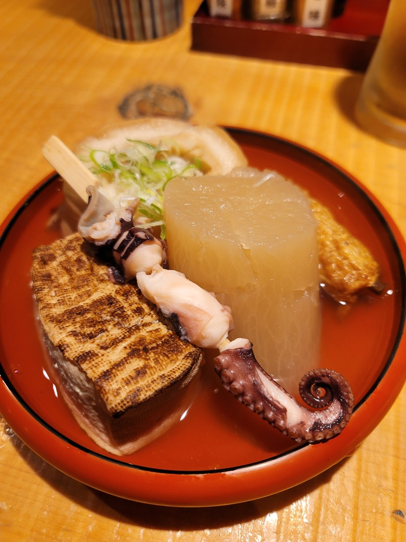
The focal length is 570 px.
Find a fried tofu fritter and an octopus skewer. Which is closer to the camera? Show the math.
Fried tofu fritter: pixel (342, 260), depth ≈ 26.1 cm
Octopus skewer: pixel (215, 329), depth ≈ 20.9 cm
Depths: 20.9 < 26.1
Answer: octopus skewer
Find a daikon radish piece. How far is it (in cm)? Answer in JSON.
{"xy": [252, 261], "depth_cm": 21.9}
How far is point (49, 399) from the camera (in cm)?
22.8
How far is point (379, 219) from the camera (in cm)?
27.1
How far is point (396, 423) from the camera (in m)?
0.240
